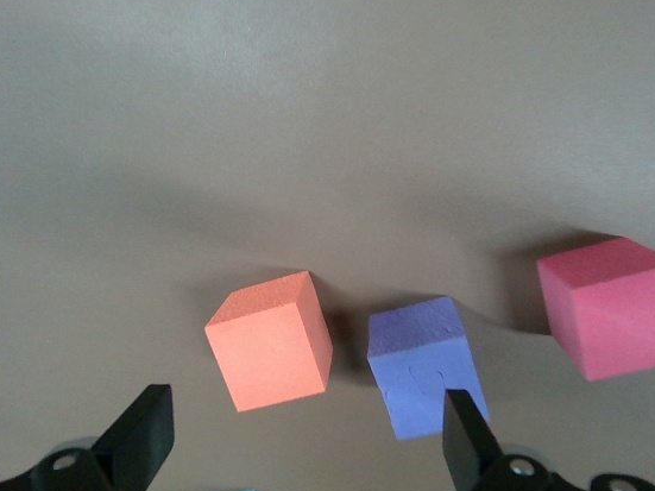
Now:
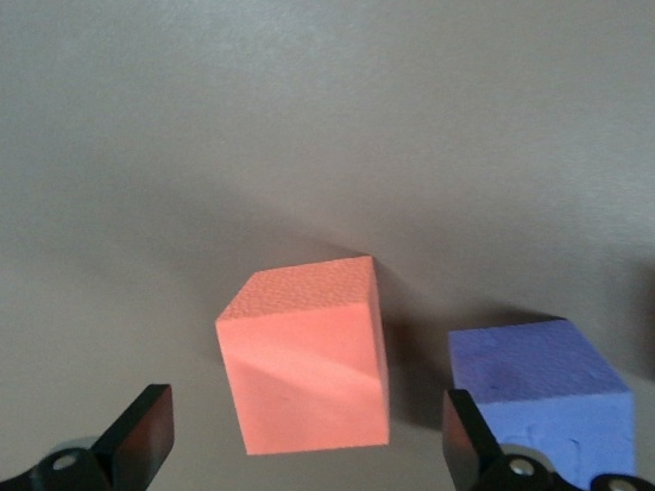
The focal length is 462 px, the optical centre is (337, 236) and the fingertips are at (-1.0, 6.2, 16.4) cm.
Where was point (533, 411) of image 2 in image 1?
[409, 357]
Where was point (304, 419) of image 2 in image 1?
[269, 383]
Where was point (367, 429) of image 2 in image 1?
[310, 384]
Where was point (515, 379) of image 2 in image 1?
[400, 339]
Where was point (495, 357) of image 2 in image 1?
[393, 327]
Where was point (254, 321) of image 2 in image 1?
[229, 323]
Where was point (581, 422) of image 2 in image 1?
[441, 360]
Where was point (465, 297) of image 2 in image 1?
[378, 290]
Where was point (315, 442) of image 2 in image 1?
[278, 398]
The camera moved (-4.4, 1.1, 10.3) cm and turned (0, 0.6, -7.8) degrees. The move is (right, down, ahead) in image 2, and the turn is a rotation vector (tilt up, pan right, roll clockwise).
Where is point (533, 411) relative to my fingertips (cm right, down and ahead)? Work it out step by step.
In image 1: (409, 357)
Lens distortion: small
With the camera's turn undone = (409, 357) rotated by (0, -0.6, 7.8) degrees = (387, 365)
Shift in x = 387 - 533 = -146 px
Pixels from centre = 387 - 337 = 50 px
Depth = (focal length * move right - pixels from centre * move ahead) / shift = (462 * (-4.4) - 50 * 10.3) / (-146) = (-2032.8 - 515) / (-146) = -2547.8 / (-146) = 17.5 cm
Right of the camera = (x - centre x) * depth / focal length = (533 - 337) * 17.5 / 462 = 7.4 cm
Down from the camera = (y - centre y) * depth / focal length = (411 - 236) * 17.5 / 462 = 6.6 cm
Offset = (right, down, depth) - fingertips = (7.4, 6.6, 17.5) - (-1.0, 6.2, 16.4) = (8.4, 0.4, 1.1) cm
Is that point where the fingertips would close? no
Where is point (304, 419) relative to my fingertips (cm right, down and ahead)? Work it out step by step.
In image 1: (269, 383)
Lens distortion: small
With the camera's turn undone = (269, 383) rotated by (0, -0.6, 7.8) degrees = (245, 372)
Shift in x = 245 - 304 = -59 px
Pixels from centre = 245 - 337 = -92 px
Depth = (focal length * move right - pixels from centre * move ahead) / shift = (462 * (-4.4) - (-92) * 10.3) / (-59) = (-2032.8 - (-947.6)) / (-59) = -1085.2 / (-59) = 18.4 cm
Right of the camera = (x - centre x) * depth / focal length = (304 - 337) * 18.4 / 462 = -1.3 cm
Down from the camera = (y - centre y) * depth / focal length = (419 - 236) * 18.4 / 462 = 7.3 cm
Offset = (right, down, depth) - fingertips = (-1.3, 7.3, 18.4) - (-1.0, 6.2, 16.4) = (-0.3, 1.1, 2.0) cm
Is that point where the fingertips would close? no
